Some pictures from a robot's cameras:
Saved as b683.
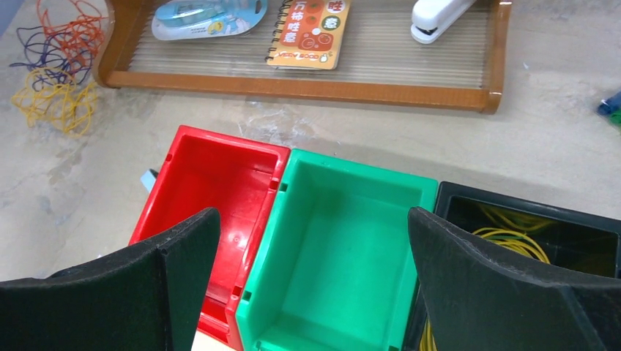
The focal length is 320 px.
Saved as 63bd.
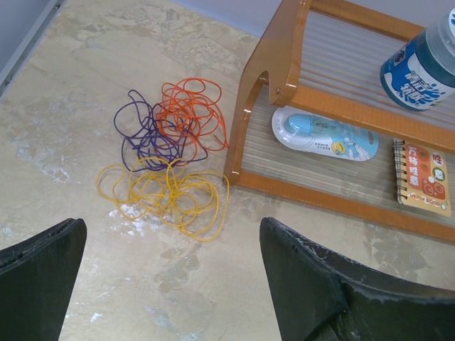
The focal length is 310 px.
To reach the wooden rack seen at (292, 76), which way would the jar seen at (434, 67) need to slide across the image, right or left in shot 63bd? left
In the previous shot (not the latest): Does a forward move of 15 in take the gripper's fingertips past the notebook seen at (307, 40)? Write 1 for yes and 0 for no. 1
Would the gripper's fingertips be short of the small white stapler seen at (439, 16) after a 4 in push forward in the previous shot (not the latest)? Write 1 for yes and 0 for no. 1
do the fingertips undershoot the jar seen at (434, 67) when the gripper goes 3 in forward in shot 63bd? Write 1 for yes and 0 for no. 1
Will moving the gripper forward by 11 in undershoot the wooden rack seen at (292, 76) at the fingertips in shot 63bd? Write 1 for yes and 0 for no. 0
